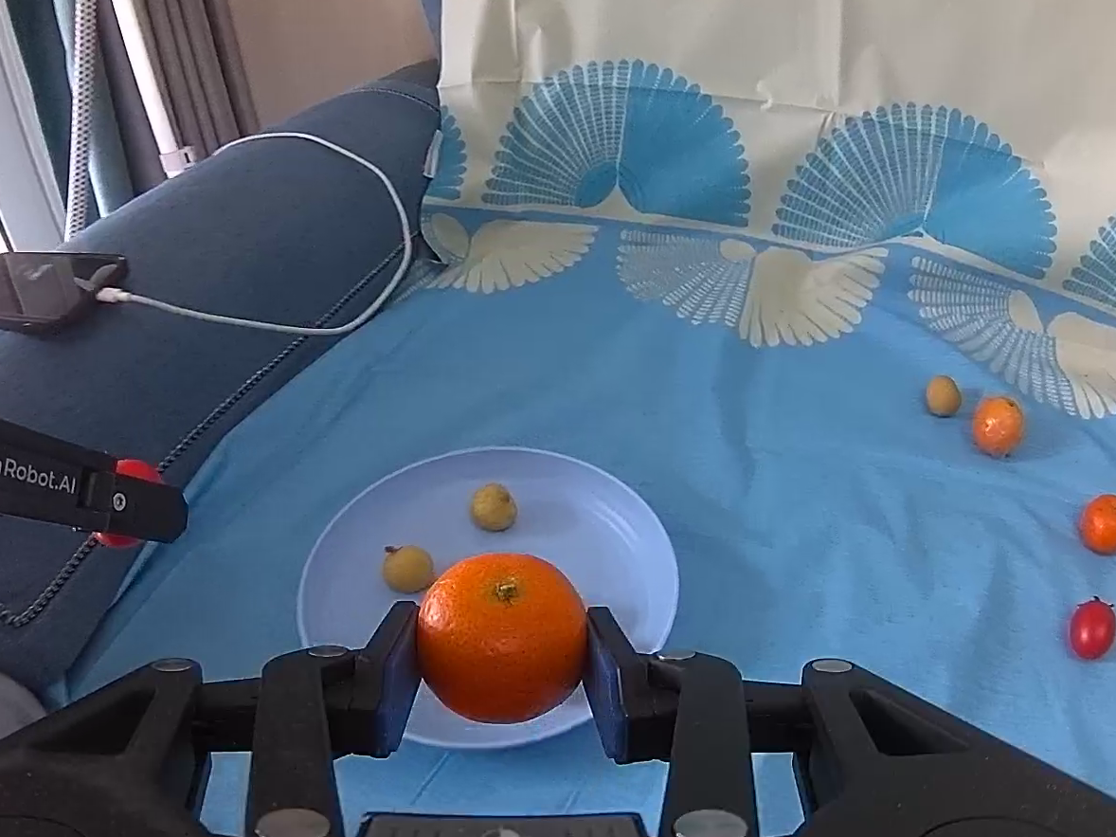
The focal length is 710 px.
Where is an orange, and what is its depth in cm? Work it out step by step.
Position in the image: (502, 622)
Endpoints: (501, 554), (501, 722)
Size in pixels = 722 − 554 = 168 px
True size ≈ 3.2 cm
Distance from the camera = focal length × true size / size in pixels = 710 × 3.2 / 168 = 13.5 cm
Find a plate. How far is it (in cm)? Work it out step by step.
Position in the image: (582, 519)
Endpoints: (314, 545), (673, 551)
Size in pixels = √((673 − 314)² + (551 − 545)²) = 359 px
True size ≈ 19.4 cm
Distance from the camera = focal length × true size / size in pixels = 710 × 19.4 / 359 = 38.4 cm
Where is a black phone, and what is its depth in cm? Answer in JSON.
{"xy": [28, 292], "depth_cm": 37.9}
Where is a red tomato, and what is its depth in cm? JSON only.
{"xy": [1091, 626], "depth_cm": 27.4}
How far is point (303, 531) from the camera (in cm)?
42.7
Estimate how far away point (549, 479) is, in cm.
42.0
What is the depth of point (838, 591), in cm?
34.7
